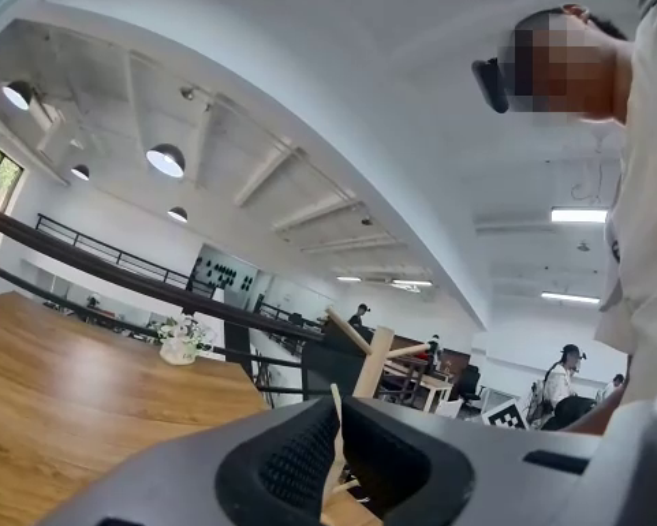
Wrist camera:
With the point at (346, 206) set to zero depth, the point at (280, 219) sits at 2.01 m.
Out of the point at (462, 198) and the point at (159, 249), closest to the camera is the point at (462, 198).
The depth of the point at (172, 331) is 0.56 m.
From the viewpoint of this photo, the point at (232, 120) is 3.28 m away.
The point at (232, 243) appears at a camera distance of 6.80 m.
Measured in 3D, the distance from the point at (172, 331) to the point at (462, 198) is 3.66 m.
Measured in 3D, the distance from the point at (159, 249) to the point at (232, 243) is 2.38 m.
